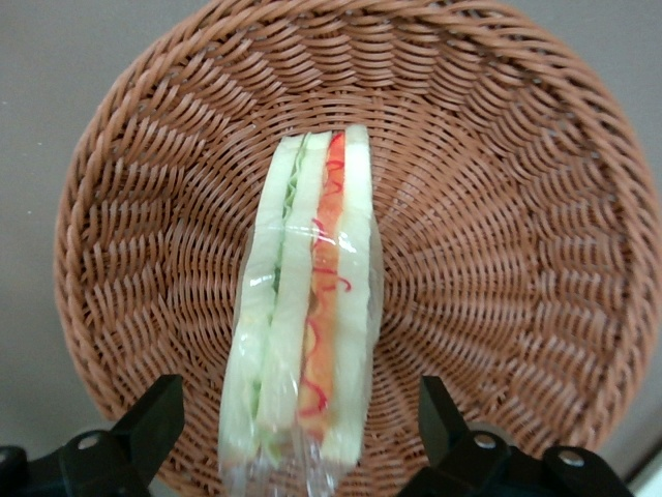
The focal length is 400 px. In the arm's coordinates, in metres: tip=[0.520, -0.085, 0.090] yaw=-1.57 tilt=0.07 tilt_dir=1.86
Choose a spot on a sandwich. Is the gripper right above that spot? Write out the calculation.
Sandwich: pixel (305, 331)
Going straight down, the gripper lands at: (304, 382)
Gap right in the image: about 0.003 m
Gap up in the image: about 0.029 m
Image right, in the arm's axes = (cos(yaw), sin(yaw)) = (cos(-1.57), sin(-1.57)) = (0.001, -1.000)
Image up, in the arm's axes = (-sin(yaw), cos(yaw)) = (1.000, 0.001)
Move = gap right * image right + gap up * image up = 0.003 * (0.001, -1.000) + 0.029 * (1.000, 0.001) = (0.029, -0.003) m
New position = tip + move = (0.520, -0.085) + (0.029, -0.003) = (0.549, -0.088) m
Distance to move = sqrt(0.029^2 + (-0.003)^2) = 0.029 m
Lined up (within 0.02 m)? 0.029 >= 0.02, so no
